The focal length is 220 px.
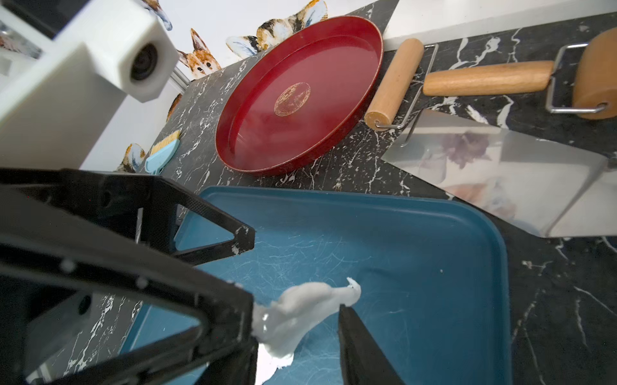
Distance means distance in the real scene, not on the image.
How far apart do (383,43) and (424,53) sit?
0.06 m

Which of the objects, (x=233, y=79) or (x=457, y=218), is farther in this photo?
(x=233, y=79)

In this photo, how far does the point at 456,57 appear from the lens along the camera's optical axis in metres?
0.24

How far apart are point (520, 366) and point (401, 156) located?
16.5cm

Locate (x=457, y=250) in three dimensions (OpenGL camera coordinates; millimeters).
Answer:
(119, -39, -162)

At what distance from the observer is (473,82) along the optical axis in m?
0.20

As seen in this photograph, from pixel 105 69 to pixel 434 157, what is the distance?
24.6cm

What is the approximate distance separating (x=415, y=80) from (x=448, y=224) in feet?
0.57

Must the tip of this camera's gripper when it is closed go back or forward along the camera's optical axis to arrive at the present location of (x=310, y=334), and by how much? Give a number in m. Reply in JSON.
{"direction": "forward", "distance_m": 0.089}

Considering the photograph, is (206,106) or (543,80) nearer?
(543,80)

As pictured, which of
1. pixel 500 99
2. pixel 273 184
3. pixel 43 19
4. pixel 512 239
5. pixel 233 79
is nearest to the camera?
pixel 43 19

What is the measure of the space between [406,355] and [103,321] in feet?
1.52

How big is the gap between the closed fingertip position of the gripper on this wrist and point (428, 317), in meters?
0.11

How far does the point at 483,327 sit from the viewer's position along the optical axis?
0.14 metres

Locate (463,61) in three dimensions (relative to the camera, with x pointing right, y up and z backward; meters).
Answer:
(0.182, 0.138, -0.238)

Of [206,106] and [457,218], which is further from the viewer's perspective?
[206,106]

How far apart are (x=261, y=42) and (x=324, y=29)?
23.8 cm

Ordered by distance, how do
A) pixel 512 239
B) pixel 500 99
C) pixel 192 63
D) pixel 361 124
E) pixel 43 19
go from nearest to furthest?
pixel 43 19 → pixel 512 239 → pixel 500 99 → pixel 361 124 → pixel 192 63

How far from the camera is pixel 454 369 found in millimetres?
135

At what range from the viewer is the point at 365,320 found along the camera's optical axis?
16.9cm

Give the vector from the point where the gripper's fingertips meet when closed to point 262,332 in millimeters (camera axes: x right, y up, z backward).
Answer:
(-17, -7, -2)

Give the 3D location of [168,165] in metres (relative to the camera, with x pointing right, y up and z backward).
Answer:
(-0.311, 0.066, -0.514)

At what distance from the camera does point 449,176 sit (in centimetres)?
19.2

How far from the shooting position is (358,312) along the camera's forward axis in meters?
0.17

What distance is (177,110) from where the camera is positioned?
26.34 inches

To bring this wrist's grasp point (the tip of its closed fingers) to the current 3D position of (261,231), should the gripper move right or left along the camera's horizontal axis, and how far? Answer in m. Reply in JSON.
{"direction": "left", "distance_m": 0.047}

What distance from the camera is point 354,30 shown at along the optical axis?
0.34 meters
